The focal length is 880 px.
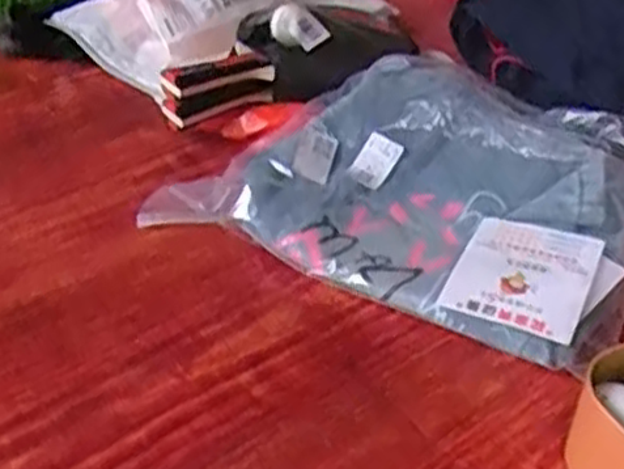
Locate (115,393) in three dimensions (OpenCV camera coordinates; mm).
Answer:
(-122, 99, 551)

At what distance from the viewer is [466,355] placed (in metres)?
0.59

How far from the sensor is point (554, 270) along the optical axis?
61.1 cm

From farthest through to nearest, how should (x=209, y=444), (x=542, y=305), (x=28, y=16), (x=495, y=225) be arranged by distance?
(x=28, y=16) > (x=495, y=225) > (x=542, y=305) > (x=209, y=444)

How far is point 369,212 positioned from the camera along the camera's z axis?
673 millimetres

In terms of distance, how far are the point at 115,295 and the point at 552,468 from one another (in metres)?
0.32

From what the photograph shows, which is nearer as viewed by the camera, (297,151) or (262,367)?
(262,367)

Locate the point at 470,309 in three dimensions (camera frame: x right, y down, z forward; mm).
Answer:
(106, 50, 591)

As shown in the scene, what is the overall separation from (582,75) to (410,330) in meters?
0.32

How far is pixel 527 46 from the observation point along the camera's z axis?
845 millimetres

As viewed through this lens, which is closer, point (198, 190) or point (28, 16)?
point (198, 190)

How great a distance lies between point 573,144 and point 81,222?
39.9 centimetres

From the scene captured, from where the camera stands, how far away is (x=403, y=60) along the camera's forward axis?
762 mm

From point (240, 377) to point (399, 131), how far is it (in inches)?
10.28

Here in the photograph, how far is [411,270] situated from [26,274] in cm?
28.1

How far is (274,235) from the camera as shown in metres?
0.65

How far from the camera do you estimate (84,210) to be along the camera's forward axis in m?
0.72

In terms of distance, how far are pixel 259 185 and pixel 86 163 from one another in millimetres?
177

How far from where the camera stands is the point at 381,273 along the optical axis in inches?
24.79

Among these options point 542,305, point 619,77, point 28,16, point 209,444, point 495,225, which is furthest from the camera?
point 28,16

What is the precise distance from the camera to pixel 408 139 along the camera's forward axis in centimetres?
71.7

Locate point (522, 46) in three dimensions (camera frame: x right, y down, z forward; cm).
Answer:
(20.2, -18.0, 84.7)
